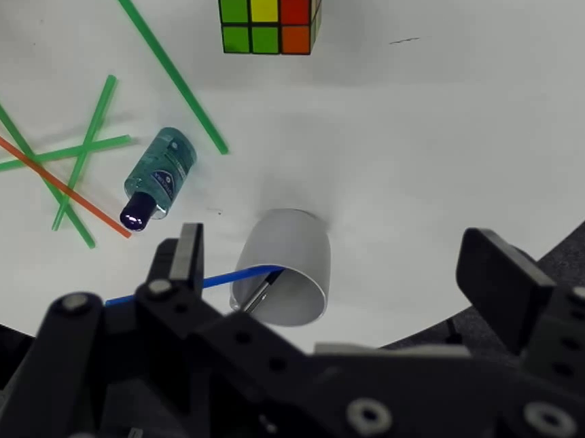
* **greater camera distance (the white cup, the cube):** white cup
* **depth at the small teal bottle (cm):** 42.9
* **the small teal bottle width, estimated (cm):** 4.8
